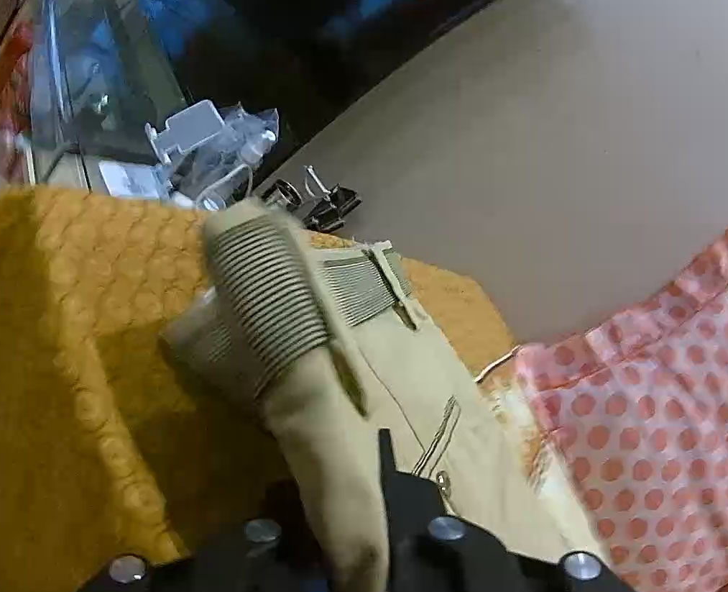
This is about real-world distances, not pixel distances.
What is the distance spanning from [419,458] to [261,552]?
3.88 inches

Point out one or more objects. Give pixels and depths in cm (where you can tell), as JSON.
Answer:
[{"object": "cluttered glass stand", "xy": [92, 83]}, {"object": "mustard bedspread", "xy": [26, 342]}, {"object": "pants", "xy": [343, 478], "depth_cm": 7.9}]

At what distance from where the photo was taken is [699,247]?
0.52 m

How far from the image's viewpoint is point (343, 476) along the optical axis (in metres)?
0.08

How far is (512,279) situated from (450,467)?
51.8cm

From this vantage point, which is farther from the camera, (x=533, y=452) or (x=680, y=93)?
(x=680, y=93)

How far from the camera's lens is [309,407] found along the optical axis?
0.08 m

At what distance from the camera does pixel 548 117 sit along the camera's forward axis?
2.043ft

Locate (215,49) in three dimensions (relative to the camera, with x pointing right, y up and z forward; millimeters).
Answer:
(-268, 463, 695)

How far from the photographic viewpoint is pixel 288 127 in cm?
63.2

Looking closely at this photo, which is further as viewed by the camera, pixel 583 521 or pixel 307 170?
pixel 307 170

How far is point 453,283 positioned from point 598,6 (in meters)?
0.59

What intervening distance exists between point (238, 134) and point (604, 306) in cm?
58.8

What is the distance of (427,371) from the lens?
216 mm

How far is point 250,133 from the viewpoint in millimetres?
606

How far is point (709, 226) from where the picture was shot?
1.687 feet

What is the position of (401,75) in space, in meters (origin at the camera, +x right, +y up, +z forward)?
(0.068, 0.398, 0.725)

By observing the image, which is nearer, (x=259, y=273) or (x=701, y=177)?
(x=259, y=273)
